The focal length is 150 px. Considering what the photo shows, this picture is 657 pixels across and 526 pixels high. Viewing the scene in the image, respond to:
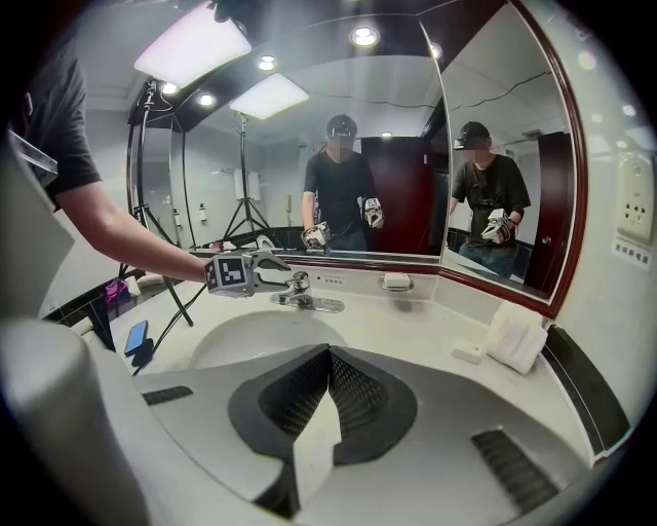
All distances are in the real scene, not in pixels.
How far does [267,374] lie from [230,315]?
502mm

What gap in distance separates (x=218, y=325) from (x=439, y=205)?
2.08 metres

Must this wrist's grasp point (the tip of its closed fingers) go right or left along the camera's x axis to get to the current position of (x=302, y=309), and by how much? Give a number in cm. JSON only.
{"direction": "left", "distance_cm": 8.4}

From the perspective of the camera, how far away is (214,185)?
4.093 feet

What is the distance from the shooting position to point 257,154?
1.69 meters

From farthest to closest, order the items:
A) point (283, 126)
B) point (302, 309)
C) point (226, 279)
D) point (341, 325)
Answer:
point (283, 126) → point (302, 309) → point (341, 325) → point (226, 279)

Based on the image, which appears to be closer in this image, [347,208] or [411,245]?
[347,208]

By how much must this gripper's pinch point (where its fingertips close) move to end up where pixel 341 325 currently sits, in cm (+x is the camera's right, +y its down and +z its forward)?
(3.8, 11.1, 31.6)

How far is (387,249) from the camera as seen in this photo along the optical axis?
5.788 feet

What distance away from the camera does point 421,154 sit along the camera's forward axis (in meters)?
1.30

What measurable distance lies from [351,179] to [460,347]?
40.60 inches

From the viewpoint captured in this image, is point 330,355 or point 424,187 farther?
point 424,187

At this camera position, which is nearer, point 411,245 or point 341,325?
point 341,325

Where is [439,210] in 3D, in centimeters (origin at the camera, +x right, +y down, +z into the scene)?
(123.3, -64.1, 147.4)

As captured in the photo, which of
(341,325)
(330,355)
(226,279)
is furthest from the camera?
(341,325)

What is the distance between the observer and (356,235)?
115.4 cm

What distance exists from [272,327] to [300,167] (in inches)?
79.65

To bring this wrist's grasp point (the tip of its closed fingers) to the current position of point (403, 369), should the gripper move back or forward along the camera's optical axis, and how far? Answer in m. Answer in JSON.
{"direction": "back", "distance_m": 0.037}

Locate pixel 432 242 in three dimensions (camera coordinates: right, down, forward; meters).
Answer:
(1.206, -0.284, 1.622)

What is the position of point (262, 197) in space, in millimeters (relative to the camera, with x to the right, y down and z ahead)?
(-946, -965, 1951)

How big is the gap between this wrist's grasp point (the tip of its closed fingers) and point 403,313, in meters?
0.42

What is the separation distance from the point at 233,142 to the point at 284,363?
221.7 cm

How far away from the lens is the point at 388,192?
1536 mm

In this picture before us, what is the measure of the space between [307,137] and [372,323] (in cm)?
237.0

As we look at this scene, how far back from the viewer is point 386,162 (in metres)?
1.43

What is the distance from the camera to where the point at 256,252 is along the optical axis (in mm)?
354

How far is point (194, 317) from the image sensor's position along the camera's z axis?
1.387 ft
